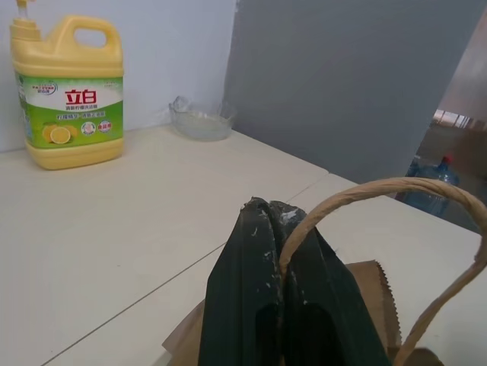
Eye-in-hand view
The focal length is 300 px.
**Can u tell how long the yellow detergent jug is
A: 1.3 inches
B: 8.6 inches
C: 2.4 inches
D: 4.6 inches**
B

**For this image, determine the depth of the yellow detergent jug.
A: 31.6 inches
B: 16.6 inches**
B

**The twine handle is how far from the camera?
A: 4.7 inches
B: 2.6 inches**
B

